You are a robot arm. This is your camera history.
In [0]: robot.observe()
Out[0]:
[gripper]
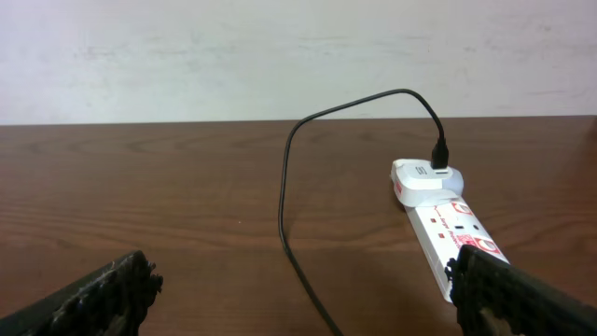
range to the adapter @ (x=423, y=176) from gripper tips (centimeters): 27.2
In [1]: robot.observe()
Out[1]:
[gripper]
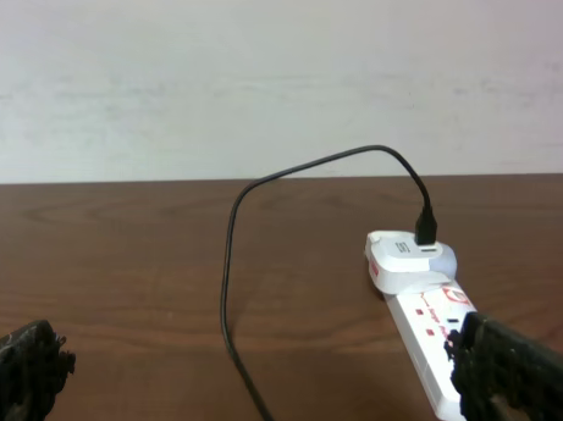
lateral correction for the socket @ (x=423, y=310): right
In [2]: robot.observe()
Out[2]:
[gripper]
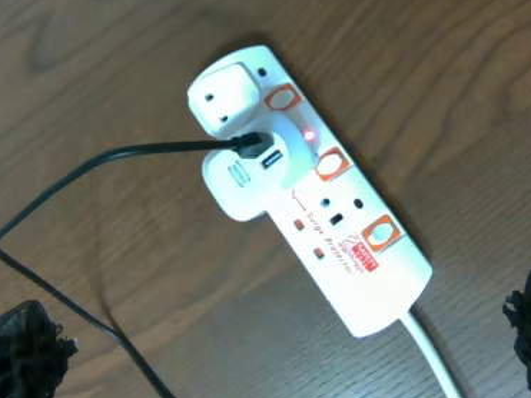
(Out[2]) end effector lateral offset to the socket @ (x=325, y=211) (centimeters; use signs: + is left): -3.5
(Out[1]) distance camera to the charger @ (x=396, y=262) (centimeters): 33.2
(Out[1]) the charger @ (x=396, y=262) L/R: right
